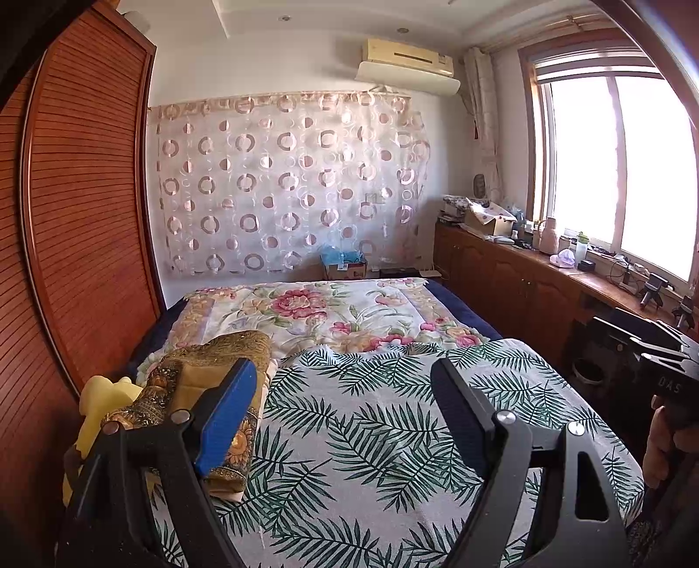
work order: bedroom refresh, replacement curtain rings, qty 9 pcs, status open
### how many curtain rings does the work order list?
9 pcs

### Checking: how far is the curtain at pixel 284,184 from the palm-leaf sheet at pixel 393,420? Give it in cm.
That's roughly 187.3 cm.

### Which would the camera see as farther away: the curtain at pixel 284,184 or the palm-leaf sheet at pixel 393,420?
the curtain

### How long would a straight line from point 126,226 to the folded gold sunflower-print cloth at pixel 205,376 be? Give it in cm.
approx 94.3 cm

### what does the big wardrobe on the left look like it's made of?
it looks like it's made of reddish-brown wood with slatted doors.

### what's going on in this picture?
two dark gripper jaws reach in over a bed with a folded gold cloth on it, in a room with an air conditioner up on the wall and a cluttered wooden counter by a bright window.

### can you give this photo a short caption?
a gripper's view of a bedroom with a leafy sheet and a floral cover spread over the bed.

